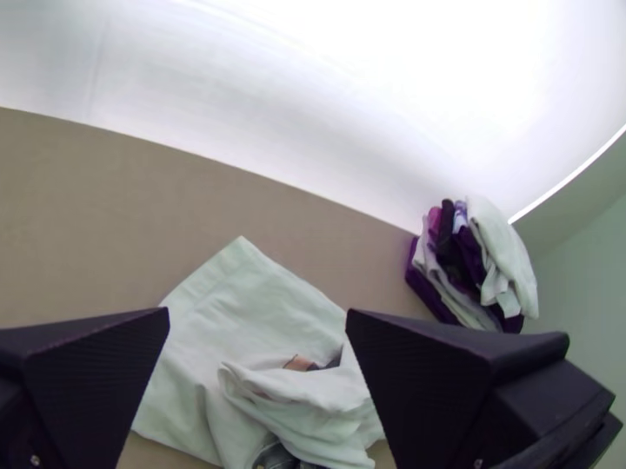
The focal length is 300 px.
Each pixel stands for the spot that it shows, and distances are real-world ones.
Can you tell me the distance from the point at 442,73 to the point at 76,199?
1.976 feet

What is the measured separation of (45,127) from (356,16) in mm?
471

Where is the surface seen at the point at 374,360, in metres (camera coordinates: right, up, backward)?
(0.021, -0.039, -0.089)

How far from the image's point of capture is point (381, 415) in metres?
0.08

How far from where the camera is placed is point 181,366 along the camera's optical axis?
0.750 feet

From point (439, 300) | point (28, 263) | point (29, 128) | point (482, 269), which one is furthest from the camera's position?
point (439, 300)

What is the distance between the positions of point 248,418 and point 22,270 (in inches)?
10.83

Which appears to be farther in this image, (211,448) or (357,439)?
(357,439)

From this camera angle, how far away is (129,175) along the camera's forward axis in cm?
33.1

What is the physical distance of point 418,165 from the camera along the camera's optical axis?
661 mm

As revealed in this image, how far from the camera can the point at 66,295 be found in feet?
0.72

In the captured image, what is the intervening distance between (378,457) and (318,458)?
0.19 metres

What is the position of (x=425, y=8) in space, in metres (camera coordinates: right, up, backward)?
(0.193, 0.340, -0.339)

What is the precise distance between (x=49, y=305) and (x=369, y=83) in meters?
0.55

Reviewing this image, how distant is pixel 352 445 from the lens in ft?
0.81

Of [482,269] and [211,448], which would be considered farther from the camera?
[482,269]

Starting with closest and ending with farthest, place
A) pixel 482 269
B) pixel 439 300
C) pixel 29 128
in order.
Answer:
pixel 29 128, pixel 482 269, pixel 439 300

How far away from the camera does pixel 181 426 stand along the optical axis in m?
0.21

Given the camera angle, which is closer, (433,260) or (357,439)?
(357,439)

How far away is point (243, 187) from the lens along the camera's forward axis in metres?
0.45

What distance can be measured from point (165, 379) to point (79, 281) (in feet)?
0.45

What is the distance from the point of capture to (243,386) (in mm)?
235

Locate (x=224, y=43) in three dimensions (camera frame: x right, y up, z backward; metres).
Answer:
(-0.112, 0.272, -0.349)
